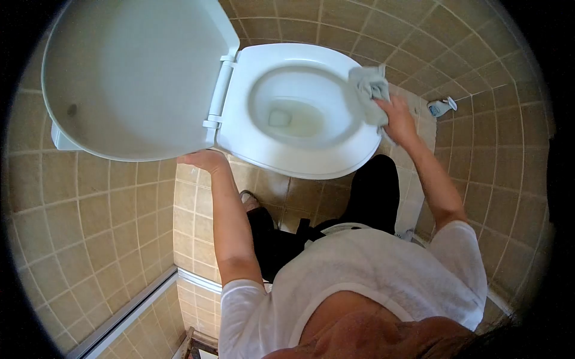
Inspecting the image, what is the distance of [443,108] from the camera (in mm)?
593

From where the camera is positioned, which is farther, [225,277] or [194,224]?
[194,224]

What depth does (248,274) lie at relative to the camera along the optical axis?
320 millimetres

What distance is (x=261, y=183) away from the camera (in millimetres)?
833

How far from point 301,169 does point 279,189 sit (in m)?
0.38

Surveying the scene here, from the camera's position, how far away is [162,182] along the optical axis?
76.4 cm

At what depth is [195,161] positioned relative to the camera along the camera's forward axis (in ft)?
1.09

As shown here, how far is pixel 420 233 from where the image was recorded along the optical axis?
2.481 feet

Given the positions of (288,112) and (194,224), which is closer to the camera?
(288,112)

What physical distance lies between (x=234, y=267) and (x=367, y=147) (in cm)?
40.5

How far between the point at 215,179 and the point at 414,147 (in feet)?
1.45

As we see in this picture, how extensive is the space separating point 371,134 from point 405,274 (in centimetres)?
32.8

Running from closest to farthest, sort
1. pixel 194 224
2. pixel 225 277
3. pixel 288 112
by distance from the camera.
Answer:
pixel 225 277 → pixel 288 112 → pixel 194 224

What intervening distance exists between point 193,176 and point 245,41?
0.71 m

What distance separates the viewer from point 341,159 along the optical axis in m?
0.45

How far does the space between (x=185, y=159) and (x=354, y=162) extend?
1.261 feet

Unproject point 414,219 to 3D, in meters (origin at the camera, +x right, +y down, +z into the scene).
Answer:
(0.715, 0.211, 0.781)

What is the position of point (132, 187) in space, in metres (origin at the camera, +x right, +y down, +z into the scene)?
(-0.599, 0.030, 0.556)

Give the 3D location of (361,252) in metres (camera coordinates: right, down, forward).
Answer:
(0.132, 0.120, 0.265)

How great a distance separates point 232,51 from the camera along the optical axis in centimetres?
38.7

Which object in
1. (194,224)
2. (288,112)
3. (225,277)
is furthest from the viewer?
(194,224)

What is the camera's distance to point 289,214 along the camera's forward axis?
0.84 m
